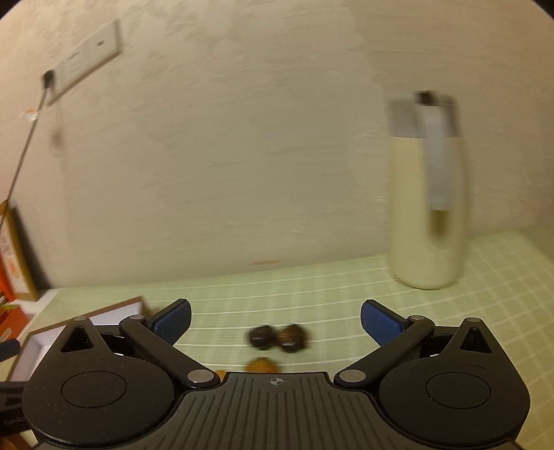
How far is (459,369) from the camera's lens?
0.165 feet

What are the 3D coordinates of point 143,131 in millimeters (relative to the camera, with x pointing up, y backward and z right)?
(195, -401, -244)

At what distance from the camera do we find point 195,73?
352 mm

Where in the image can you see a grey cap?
(406, 121)

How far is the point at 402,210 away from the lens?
312 millimetres

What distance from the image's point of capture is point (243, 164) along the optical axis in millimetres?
418

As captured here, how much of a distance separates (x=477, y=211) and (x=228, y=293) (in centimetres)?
50.8

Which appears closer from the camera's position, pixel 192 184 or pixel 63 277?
pixel 192 184

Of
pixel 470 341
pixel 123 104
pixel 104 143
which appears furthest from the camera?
pixel 104 143

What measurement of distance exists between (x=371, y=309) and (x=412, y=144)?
0.237 meters

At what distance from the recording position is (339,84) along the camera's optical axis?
343 mm

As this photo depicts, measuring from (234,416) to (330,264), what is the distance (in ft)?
1.375

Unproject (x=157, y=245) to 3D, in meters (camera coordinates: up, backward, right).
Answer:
(-0.016, -0.506, -0.251)

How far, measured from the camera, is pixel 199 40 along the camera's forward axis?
32.3cm

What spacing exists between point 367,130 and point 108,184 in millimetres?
508

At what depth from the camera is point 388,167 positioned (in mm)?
394

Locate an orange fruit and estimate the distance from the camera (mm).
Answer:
[261,364], 258 mm

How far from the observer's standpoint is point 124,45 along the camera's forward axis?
322 millimetres

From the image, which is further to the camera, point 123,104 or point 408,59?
point 123,104
